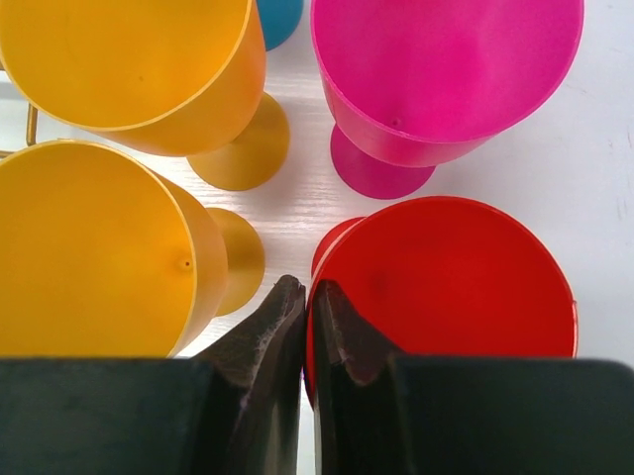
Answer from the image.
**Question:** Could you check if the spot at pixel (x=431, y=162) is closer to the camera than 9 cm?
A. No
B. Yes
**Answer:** A

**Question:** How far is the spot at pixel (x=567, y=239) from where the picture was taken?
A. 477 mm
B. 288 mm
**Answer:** B

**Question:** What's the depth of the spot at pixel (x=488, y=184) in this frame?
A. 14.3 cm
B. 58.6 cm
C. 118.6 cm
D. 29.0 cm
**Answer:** D

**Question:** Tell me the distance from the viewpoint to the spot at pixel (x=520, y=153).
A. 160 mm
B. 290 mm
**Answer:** B

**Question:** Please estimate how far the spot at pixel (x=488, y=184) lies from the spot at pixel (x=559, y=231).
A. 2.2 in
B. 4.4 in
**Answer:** A

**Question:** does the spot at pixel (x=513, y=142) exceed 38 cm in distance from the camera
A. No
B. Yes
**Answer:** A

